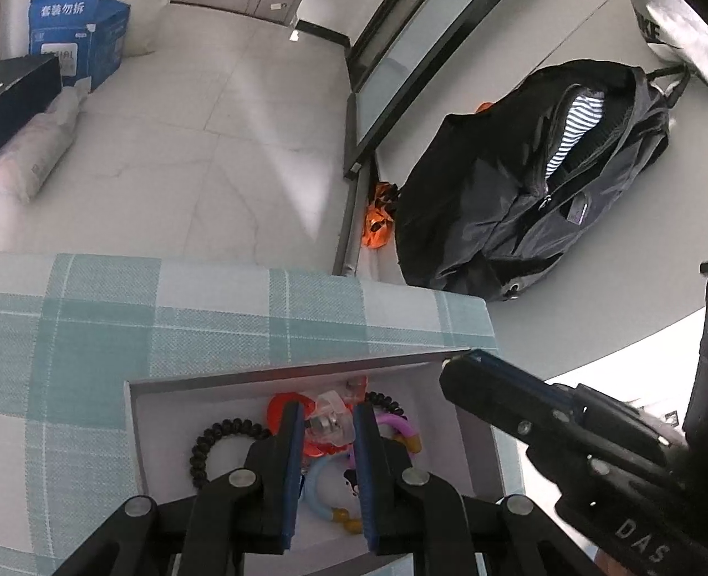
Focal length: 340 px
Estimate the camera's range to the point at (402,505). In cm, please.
6.8
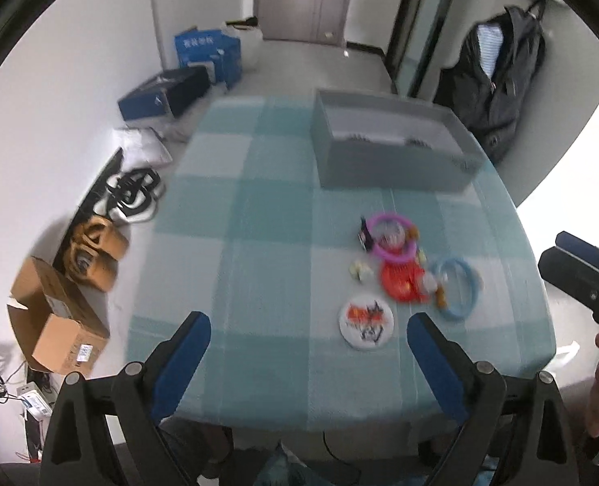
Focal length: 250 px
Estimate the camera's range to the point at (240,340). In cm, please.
16.7
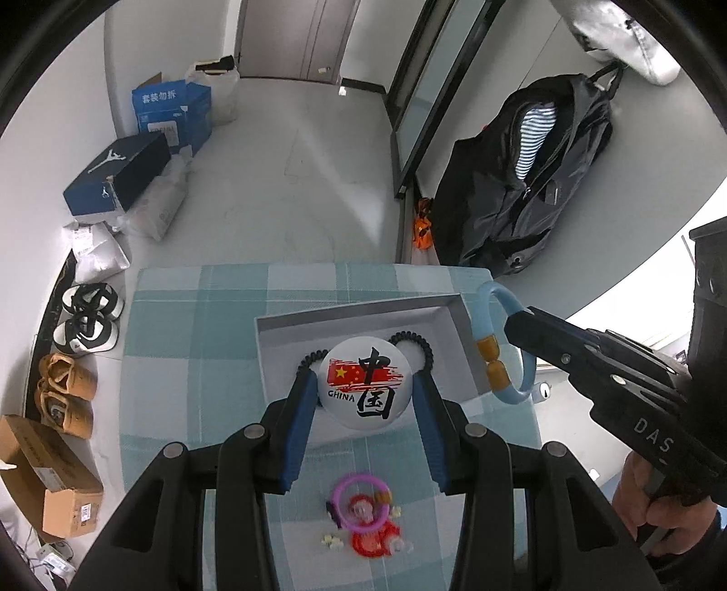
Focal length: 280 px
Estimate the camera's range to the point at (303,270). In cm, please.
29.0
